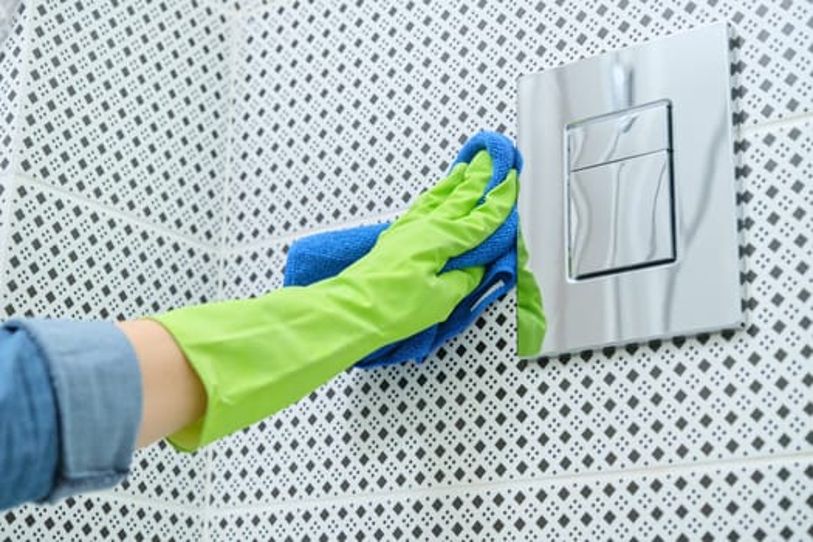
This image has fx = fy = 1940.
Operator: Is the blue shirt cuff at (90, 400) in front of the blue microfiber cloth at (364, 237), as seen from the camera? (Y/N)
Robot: Y
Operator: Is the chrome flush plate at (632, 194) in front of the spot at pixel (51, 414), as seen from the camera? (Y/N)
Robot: N
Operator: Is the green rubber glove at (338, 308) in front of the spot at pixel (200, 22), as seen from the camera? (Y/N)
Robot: Y
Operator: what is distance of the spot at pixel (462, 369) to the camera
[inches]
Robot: Close to 60.1 inches.
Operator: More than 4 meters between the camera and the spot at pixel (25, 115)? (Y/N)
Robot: N
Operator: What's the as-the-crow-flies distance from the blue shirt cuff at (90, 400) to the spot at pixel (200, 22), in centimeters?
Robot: It comes to 68.0 centimeters.
